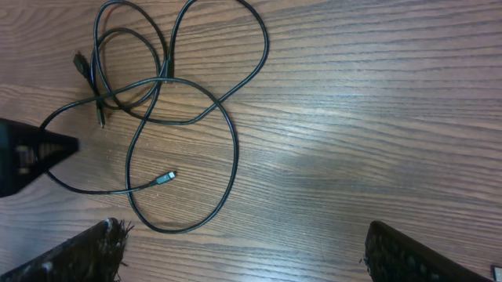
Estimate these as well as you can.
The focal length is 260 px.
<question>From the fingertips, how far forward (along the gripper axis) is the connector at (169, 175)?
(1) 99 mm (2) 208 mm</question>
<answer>(2) 208 mm</answer>
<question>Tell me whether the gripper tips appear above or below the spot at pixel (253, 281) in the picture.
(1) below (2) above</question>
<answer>(2) above</answer>
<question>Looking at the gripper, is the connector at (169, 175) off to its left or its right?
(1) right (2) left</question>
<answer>(2) left</answer>
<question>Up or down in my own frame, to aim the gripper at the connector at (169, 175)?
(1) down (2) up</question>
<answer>(1) down</answer>
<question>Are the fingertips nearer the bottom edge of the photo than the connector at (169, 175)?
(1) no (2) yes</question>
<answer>(2) yes</answer>
